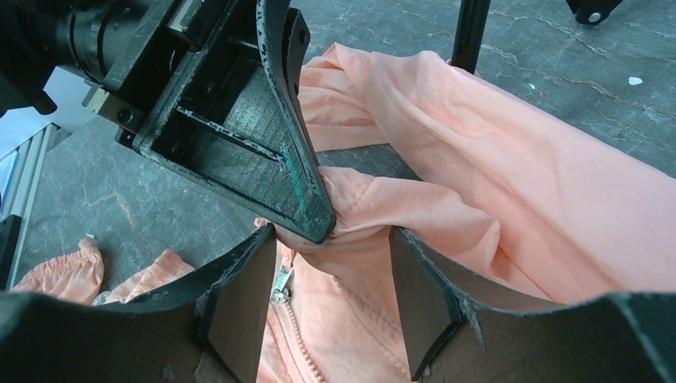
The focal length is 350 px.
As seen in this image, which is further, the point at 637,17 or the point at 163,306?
the point at 637,17

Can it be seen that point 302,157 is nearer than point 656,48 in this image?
Yes

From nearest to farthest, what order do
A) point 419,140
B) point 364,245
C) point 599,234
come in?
point 599,234, point 364,245, point 419,140

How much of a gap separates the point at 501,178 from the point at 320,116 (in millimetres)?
184

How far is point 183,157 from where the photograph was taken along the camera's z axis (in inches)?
5.79

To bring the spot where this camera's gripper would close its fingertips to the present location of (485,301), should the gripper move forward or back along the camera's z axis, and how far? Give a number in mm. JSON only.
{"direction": "back", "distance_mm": 80}

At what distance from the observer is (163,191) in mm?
350

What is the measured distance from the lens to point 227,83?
5.97 inches

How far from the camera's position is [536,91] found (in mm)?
235

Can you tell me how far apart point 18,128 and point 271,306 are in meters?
0.637

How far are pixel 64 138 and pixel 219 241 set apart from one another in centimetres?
46.3

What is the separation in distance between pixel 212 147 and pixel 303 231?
0.179 ft

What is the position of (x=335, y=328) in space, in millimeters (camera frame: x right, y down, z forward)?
(-1, 76, 192)

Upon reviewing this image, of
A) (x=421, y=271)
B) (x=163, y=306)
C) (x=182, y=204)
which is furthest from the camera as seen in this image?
(x=182, y=204)

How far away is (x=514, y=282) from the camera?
15.1cm

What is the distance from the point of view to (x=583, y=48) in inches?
9.33

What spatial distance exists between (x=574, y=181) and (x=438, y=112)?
75mm

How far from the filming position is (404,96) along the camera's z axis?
21.1cm

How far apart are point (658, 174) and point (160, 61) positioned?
0.191 meters

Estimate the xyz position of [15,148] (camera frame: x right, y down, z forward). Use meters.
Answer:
(-0.556, -0.076, 0.592)

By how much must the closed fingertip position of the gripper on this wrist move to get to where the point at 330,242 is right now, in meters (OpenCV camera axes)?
(-0.001, 0.003, -0.011)

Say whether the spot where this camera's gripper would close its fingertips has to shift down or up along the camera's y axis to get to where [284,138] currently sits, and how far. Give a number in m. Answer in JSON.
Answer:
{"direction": "up", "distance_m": 0.039}

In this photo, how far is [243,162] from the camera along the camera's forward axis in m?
0.142

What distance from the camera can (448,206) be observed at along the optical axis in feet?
0.495

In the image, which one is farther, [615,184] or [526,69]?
[526,69]

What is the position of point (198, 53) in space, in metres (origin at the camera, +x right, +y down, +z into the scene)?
(-0.057, -0.058, 0.142)

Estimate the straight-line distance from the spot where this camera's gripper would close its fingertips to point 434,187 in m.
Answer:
0.051
